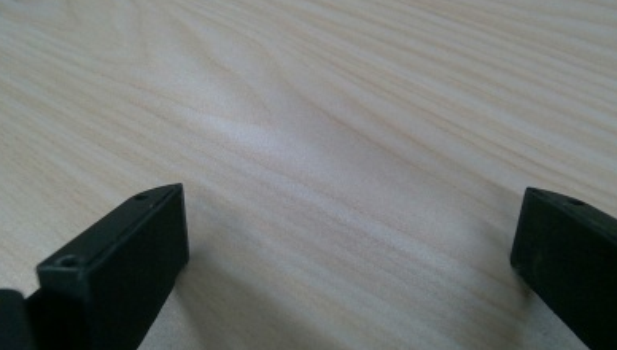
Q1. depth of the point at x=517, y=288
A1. I'd say 9.3cm.

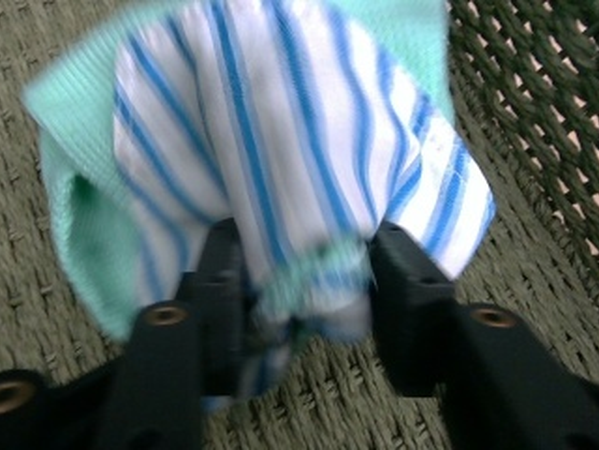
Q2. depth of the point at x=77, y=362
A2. I'd say 13.9cm.

